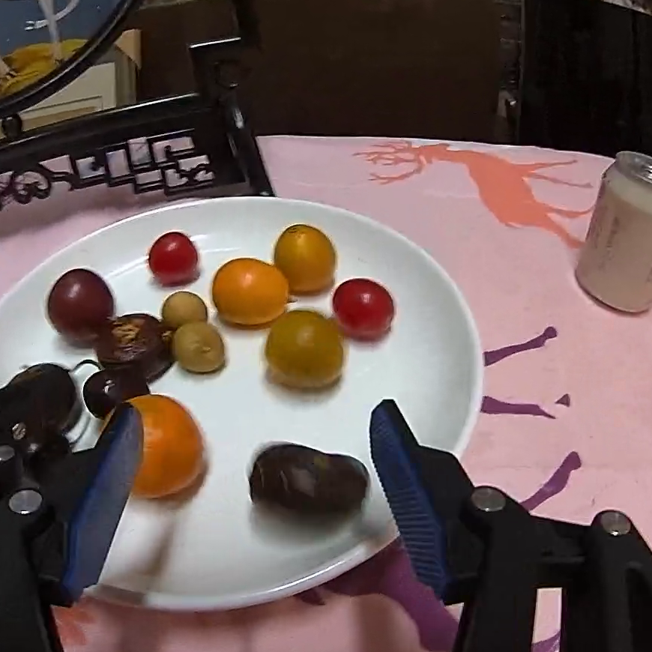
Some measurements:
Input: To find the small tan round fruit at (x=197, y=346) in a copy of this photo rotated 180 degrees, should you look on the left or right?
Output: right
Input: Taking x to grow rightward, would the offset dx = x_centre - x_object for the pink patterned cloth at (x=642, y=438) be positive or negative?
Output: negative
Input: Nudging the small tan round fruit at (x=197, y=346) so it sits nearer the image's vertical centre line means moving it which way, right or left?
Output: right
Input: If only the left half of the picture were blacked out, would the white plate at (x=205, y=552) be mostly blacked out too?
Output: yes
